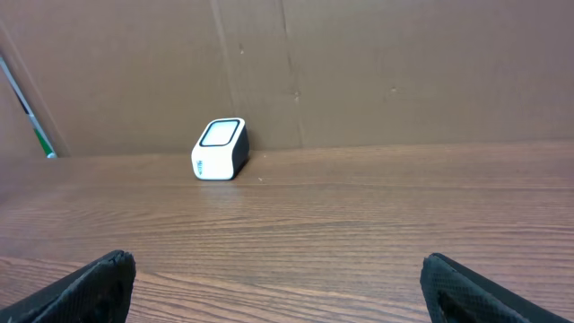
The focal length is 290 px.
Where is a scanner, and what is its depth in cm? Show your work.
Location: (220, 149)
Opposite edges: (192, 149), (248, 149)
Size in the image = 248 - 192 = 56 px
Real size: about 11.5 cm
Depth = focal length * real size / size in the image = 290 * 11.5 / 56 = 59.6 cm
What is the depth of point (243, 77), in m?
0.624
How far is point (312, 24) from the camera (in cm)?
54.0
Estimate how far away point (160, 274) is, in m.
0.366
